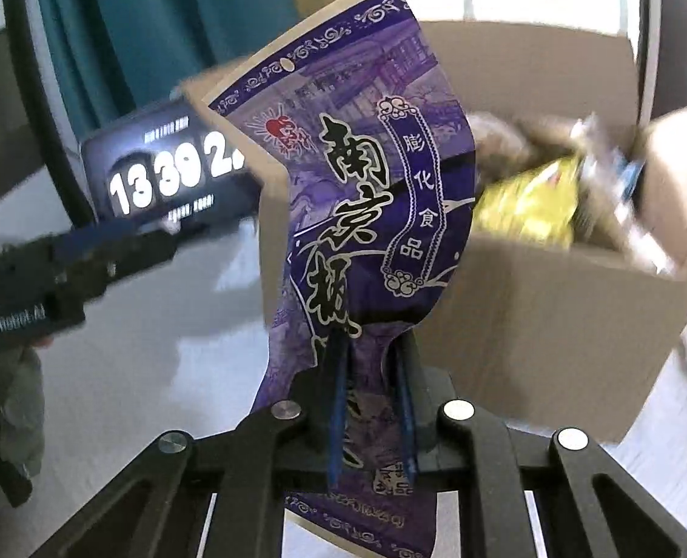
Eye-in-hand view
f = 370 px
Input: I'd like to know which is nearer the camera: the purple snack bag located at (362, 183) or point (503, 322).
Output: the purple snack bag located at (362, 183)
Input: For this image, determine the depth of point (412, 355). Use inches.
Output: 3.8 inches
Input: What's the camera depth reading for point (159, 108), in inches?
Output: 15.4 inches
Input: Depth to point (385, 277), please. Use inches.
Output: 4.1 inches
Input: which one is more distant point (529, 187) or point (483, 303)
Output: point (529, 187)
Input: Camera-to-point (578, 392) range, in inches?
Output: 7.3 inches
Input: What distance is there between point (529, 187) and point (503, 322), in inches?
Output: 4.3 inches
